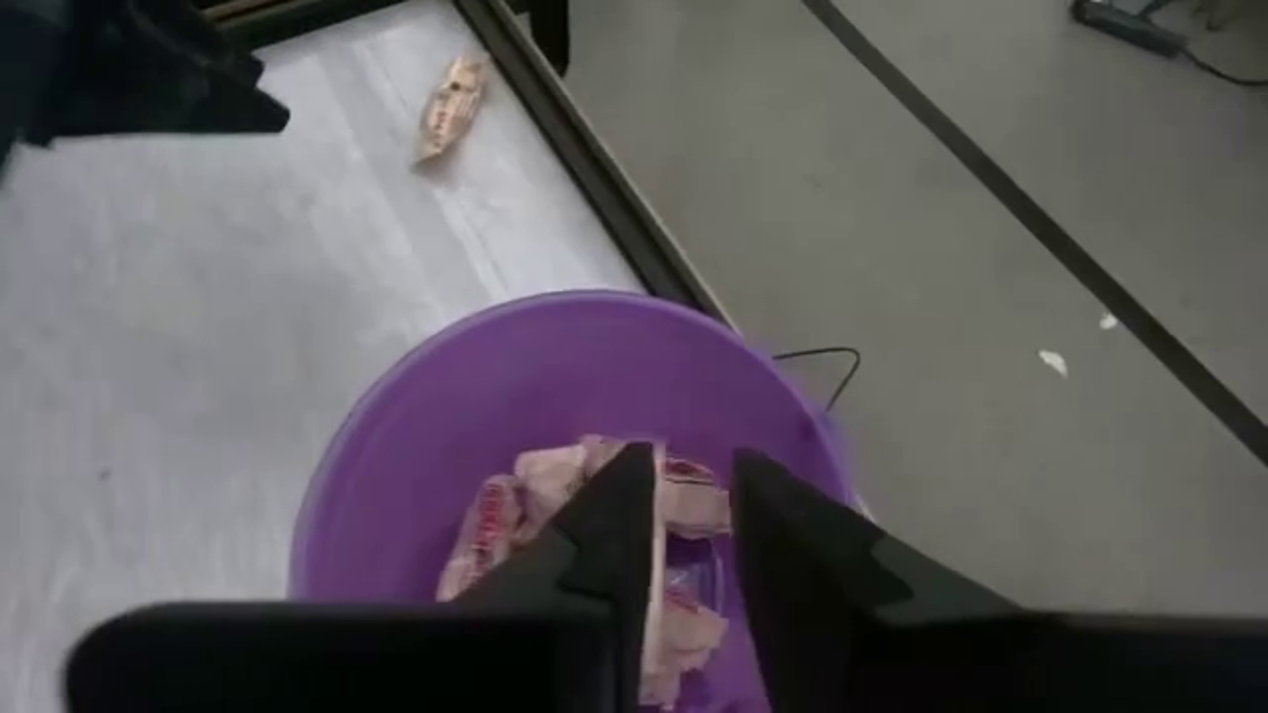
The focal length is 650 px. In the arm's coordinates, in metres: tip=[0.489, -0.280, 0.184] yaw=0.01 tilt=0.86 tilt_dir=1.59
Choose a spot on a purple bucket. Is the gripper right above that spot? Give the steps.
Purple bucket: at (569, 365)
Spot straight below the gripper: (667, 610)
Gap right in the picture ≈ -0.035 m
Gap up in the picture ≈ 0.069 m
Picture right, in the arm's axes = (cos(yaw), sin(yaw)) = (cos(0.01), sin(0.01)) = (1.000, 0.010)
Picture up, in the arm's axes = (-sin(yaw), cos(yaw)) = (-0.010, 1.000)
Move = gap right × picture right + gap up × picture up = -0.035 × (1.000, 0.010) + 0.069 × (-0.010, 1.000) = (-0.036, 0.069) m
New position = tip + move = (0.489, -0.280) + (-0.036, 0.069) = (0.453, -0.211) m
Distance to move = √((-0.036)² + 0.069²) = 0.078 m
Lined up (within 0.02 m)? 0.078 ≥ 0.02, so no
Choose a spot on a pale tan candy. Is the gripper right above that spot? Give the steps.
Pale tan candy: at (456, 98)
Spot straight below the gripper: (667, 610)
Gap right in the picture ≈ -0.119 m
Gap up in the picture ≈ 0.275 m
Picture right, in the arm's axes = (cos(yaw), sin(yaw)) = (cos(0.01), sin(0.01)) = (1.000, 0.010)
Picture up, in the arm's axes = (-sin(yaw), cos(yaw)) = (-0.010, 1.000)
Move = gap right × picture right + gap up × picture up = -0.119 × (1.000, 0.010) + 0.275 × (-0.010, 1.000) = (-0.122, 0.274) m
New position = tip + move = (0.489, -0.280) + (-0.122, 0.274) = (0.367, -0.006) m
Distance to move = √((-0.122)² + 0.274²) = 0.300 m
Lined up (within 0.02 m)? 0.300 ≥ 0.02, so no
